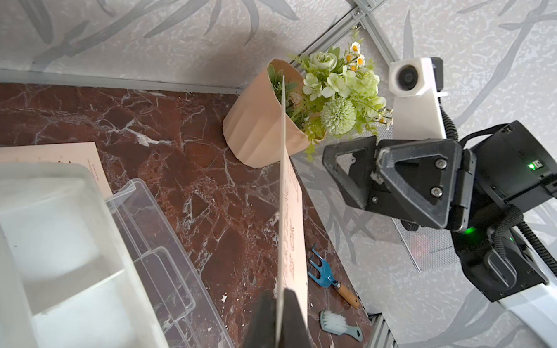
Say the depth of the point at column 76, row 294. 16.9 cm
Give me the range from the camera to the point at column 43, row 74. 41.9 cm
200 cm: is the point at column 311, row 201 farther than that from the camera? Nope
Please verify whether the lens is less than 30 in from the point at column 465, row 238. Yep
